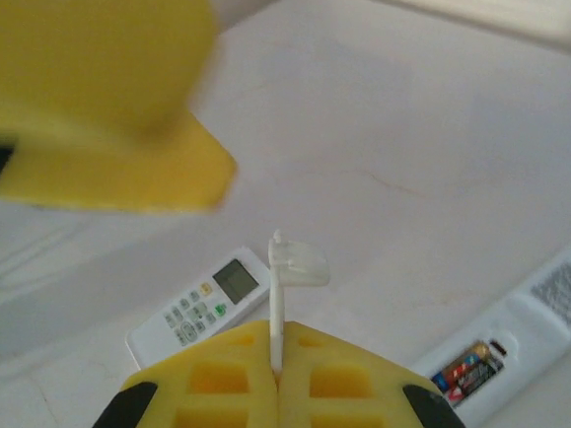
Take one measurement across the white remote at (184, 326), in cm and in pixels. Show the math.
Actual size ≈ 12.8 cm
Edges: (138, 363), (263, 264)
Size in the image = sqrt((263 - 138)^2 + (363 - 264)^2) = 159 px
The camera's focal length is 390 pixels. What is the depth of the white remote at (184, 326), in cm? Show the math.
Distance = focal length * actual size / size in the image = 390 * 12.8 / 159 = 31.4 cm
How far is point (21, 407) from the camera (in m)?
0.320
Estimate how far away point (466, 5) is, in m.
0.535
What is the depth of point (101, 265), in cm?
39.9
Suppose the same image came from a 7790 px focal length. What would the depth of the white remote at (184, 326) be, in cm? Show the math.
Distance = focal length * actual size / size in the image = 7790 * 12.8 / 159 = 627.1 cm
